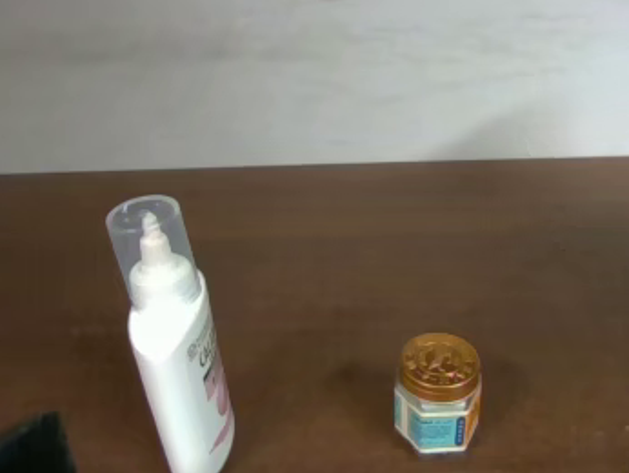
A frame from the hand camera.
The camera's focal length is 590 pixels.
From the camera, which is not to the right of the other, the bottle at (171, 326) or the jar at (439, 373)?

the bottle

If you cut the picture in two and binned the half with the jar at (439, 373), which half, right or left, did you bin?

right

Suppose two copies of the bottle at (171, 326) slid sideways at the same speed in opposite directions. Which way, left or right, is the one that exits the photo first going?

left

